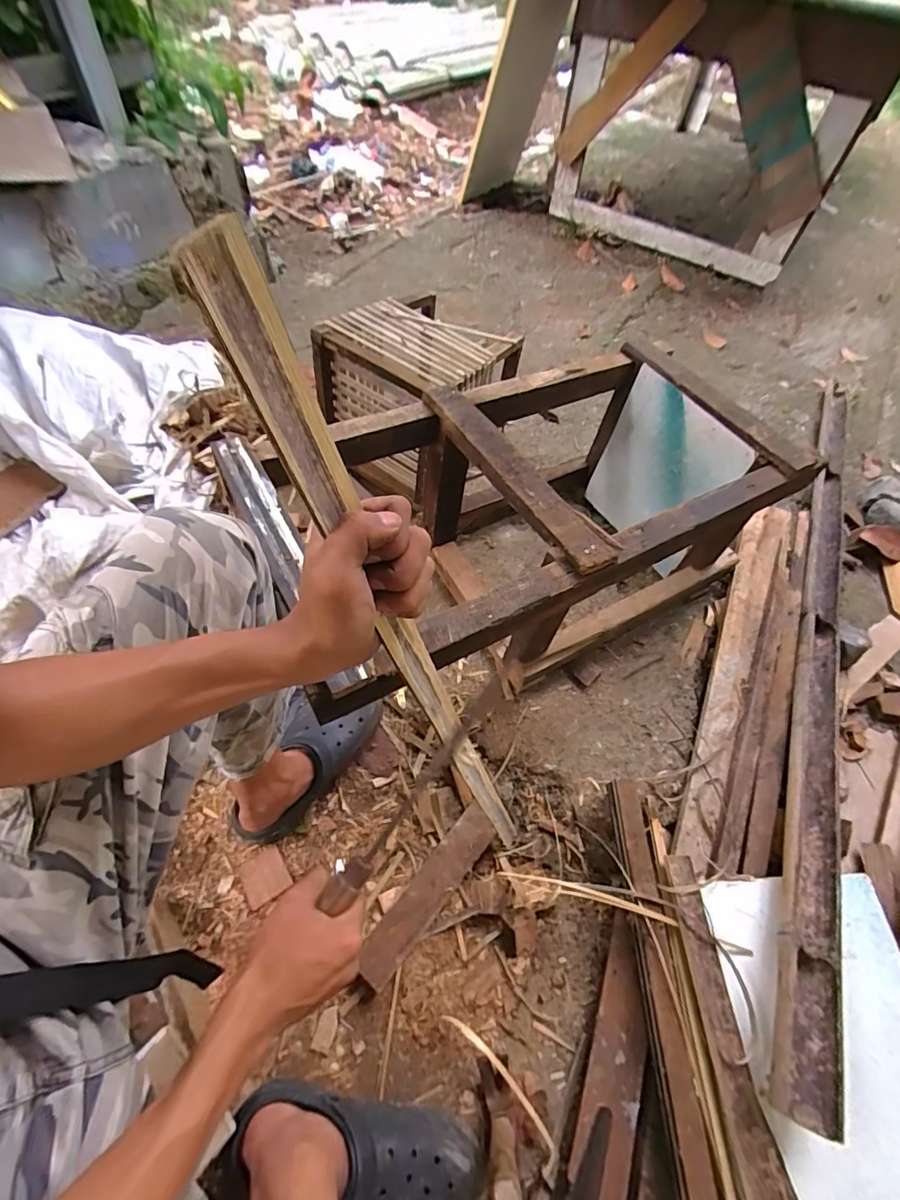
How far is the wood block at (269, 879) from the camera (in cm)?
72.3
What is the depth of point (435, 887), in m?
0.702
